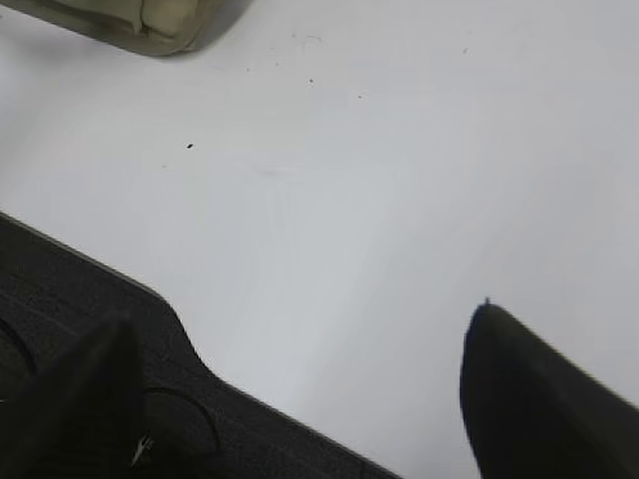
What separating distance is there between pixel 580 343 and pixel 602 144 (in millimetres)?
114

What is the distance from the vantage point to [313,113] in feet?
1.185

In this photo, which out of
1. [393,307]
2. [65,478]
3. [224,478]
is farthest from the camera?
[224,478]

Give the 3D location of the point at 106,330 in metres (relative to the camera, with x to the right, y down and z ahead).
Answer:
(-0.037, 0.016, 0.109)

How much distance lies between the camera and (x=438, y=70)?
1.217 feet

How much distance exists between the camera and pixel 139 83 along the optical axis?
1.218 feet

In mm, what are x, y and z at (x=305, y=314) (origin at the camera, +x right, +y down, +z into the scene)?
(-7, 38, 318)

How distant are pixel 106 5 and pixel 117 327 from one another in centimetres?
30.7

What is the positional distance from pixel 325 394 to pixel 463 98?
184 millimetres

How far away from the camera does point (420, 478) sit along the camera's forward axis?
28.8 centimetres

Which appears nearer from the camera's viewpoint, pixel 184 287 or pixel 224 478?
pixel 184 287

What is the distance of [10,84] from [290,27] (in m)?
0.169

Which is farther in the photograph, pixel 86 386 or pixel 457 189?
pixel 457 189

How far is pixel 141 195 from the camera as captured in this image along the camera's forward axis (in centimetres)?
34.4

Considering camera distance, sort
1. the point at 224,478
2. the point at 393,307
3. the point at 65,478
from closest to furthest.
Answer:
the point at 65,478, the point at 393,307, the point at 224,478

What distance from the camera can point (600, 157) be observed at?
34.7cm

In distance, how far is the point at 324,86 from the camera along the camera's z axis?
36.8cm

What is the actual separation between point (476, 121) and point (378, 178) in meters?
0.066

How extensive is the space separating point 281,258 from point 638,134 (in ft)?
0.682

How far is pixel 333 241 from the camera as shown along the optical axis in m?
0.332

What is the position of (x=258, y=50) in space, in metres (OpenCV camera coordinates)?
(-0.037, -0.113, 0.378)

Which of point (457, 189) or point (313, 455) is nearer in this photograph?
point (457, 189)

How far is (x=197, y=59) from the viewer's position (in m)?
0.376
